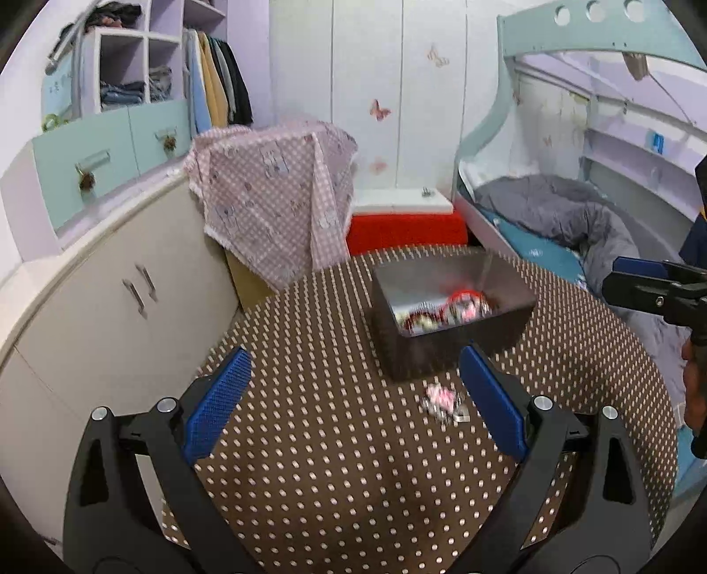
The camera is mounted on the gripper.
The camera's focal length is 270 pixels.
Of the surface at x=532, y=285 and the surface at x=304, y=181, the one with the larger depth is the surface at x=304, y=181.
Depth-wise, of the surface at x=357, y=73 and the surface at x=577, y=254, the nearer is the surface at x=577, y=254.
Relative to the camera, the surface at x=497, y=409 sits at a depth of 72 mm.
The distance between the lens and the surface at x=482, y=209 is 1297 mm.
In camera coordinates, the surface at x=509, y=198 has a depth of 1202 mm.
